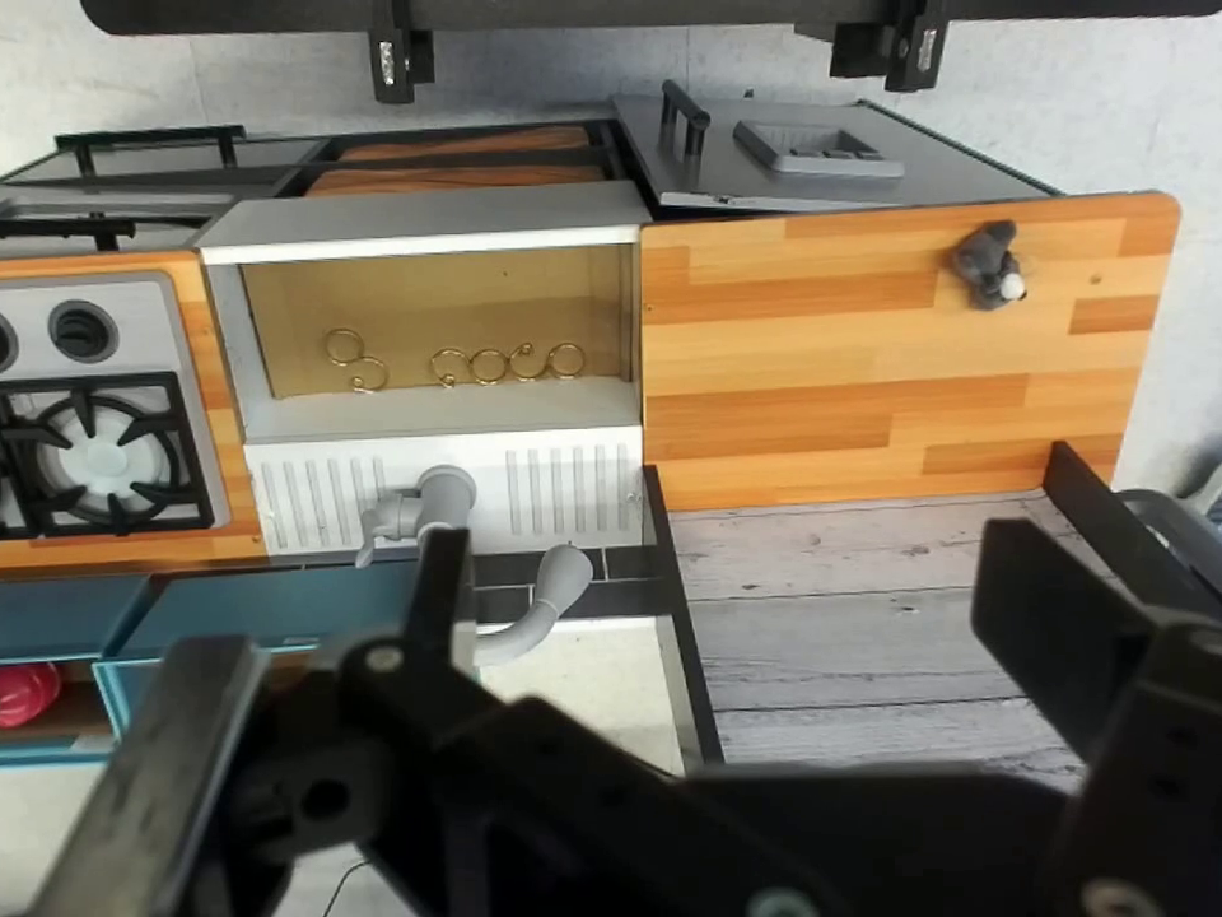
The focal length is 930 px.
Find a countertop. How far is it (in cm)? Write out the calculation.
Pixel: (782, 344)
Endpoints: (641, 368), (1149, 336)
Span in pixels = sqrt((1149 - 641)^2 + (368 - 336)^2) = 509 px
Real span: about 42.7 cm
Distance from the camera = focal length * real span / span in pixels = 930 * 42.7 / 509 = 78.0 cm
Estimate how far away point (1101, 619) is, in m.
0.129
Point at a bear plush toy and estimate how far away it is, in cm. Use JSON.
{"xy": [990, 266], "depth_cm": 72.2}
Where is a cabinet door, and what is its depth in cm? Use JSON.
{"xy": [819, 154], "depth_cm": 86.1}
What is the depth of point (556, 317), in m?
0.816
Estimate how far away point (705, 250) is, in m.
0.731
